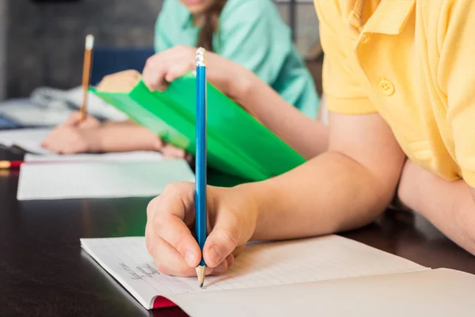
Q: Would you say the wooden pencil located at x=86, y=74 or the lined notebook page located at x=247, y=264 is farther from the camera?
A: The wooden pencil sits farther back.
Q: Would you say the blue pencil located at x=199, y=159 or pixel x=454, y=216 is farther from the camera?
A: Pixel x=454, y=216 sits farther back.
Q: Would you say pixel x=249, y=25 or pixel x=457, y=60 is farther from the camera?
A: Pixel x=249, y=25 sits farther back.
